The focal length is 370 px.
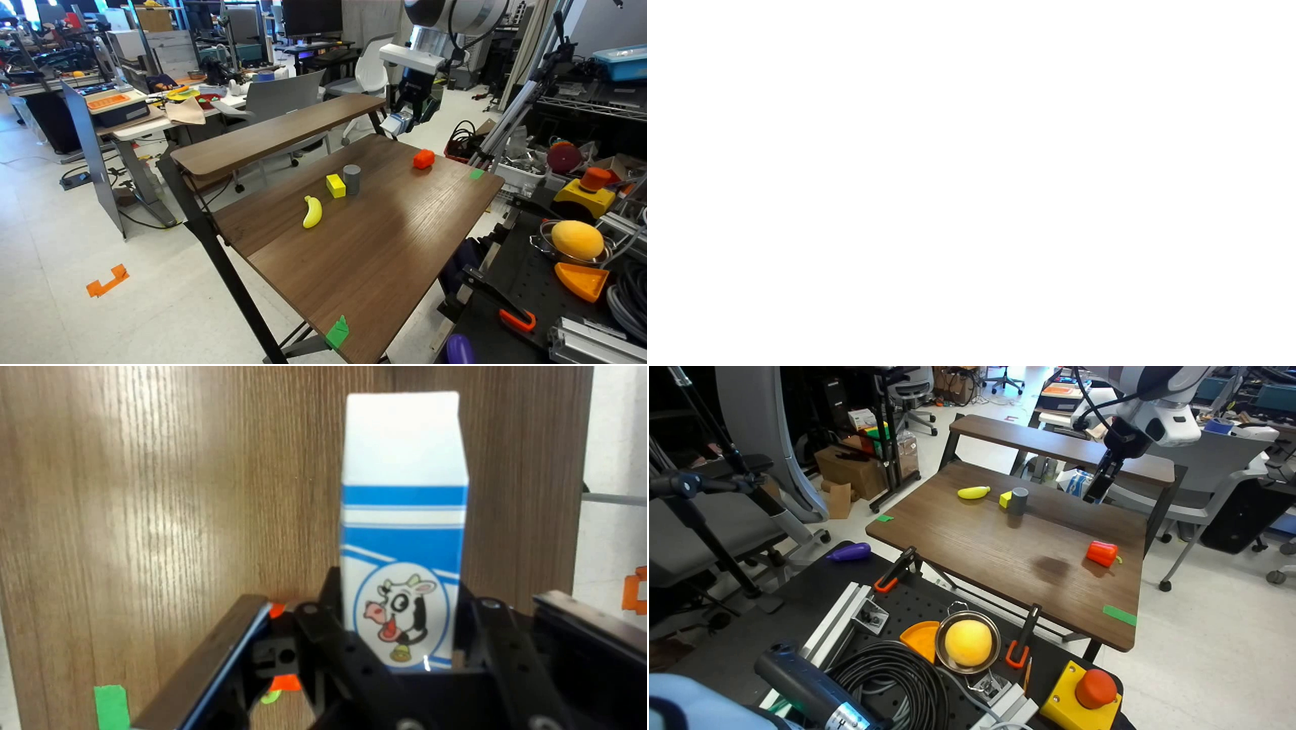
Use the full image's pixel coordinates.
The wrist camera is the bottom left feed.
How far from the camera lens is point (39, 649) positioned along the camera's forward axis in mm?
278

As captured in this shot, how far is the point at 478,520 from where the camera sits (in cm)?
30.1

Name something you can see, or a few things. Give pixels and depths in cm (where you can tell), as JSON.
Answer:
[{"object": "pepper", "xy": [286, 682]}, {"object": "table", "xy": [202, 516], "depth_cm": 27.4}]

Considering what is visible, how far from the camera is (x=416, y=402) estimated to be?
129 mm

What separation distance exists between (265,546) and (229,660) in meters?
0.191

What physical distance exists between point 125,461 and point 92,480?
26 mm

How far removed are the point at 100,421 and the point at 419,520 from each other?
242 millimetres

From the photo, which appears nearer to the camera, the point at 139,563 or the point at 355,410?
the point at 355,410

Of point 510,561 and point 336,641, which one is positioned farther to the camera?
point 510,561

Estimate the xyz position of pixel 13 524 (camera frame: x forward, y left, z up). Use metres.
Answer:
(0.260, 0.218, 0.018)

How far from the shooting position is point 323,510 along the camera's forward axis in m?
0.284

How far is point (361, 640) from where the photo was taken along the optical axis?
3.97 inches

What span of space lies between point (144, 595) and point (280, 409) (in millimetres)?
171

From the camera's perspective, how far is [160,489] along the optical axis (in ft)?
0.877

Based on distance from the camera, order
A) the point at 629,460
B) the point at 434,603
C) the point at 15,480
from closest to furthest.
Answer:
the point at 434,603, the point at 15,480, the point at 629,460

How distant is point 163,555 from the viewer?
27.6 centimetres

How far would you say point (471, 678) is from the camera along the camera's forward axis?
0.095 m

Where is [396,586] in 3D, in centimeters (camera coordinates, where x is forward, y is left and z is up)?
(12.4, -2.4, -1.2)
